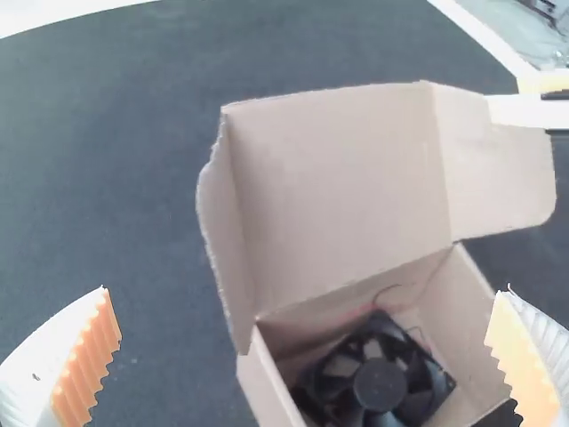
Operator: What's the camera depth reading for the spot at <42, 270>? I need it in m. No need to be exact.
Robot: 0.38 metres
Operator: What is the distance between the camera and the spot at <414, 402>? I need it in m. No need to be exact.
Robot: 0.34 metres
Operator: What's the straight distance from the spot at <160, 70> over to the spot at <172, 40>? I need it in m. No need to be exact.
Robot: 0.09 metres
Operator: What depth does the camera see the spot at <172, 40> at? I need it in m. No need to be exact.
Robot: 0.65 metres
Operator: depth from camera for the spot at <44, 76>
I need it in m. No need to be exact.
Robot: 0.56 metres
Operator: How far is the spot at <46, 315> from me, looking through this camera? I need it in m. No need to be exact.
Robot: 0.35 metres
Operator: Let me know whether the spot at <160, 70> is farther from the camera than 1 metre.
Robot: Nope
